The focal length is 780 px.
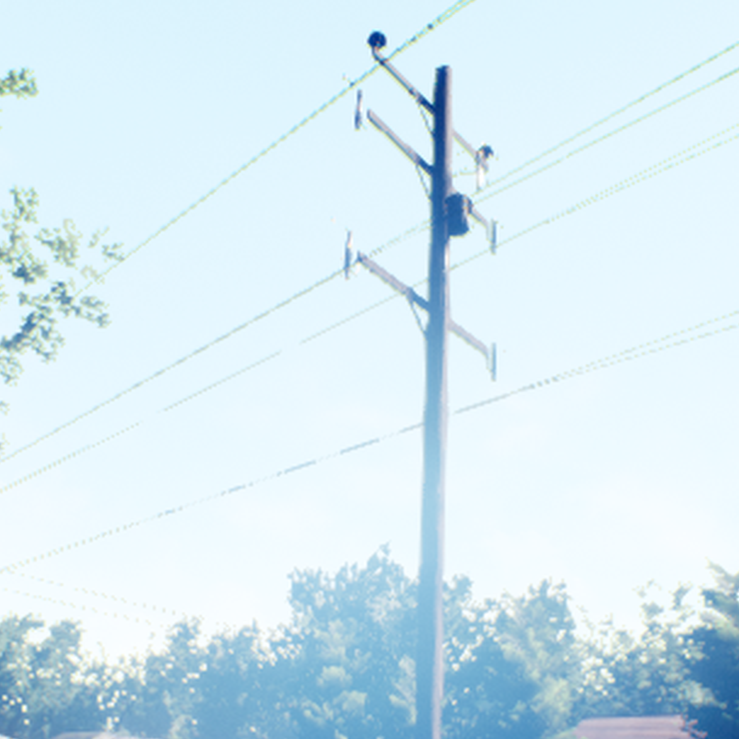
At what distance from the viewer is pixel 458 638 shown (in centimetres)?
3412

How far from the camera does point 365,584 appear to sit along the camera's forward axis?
3367cm

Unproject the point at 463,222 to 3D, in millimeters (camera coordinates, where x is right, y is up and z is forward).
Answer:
(934, 1348, 8195)

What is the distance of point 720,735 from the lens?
17623mm

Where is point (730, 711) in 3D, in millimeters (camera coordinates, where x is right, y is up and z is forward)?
(8968, -8528, 17991)

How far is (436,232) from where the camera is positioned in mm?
8344

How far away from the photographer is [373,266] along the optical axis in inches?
297

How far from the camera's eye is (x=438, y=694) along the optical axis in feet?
19.6

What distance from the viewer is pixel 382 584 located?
32.0 metres

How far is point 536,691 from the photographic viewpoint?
22.3 meters

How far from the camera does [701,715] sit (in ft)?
57.8
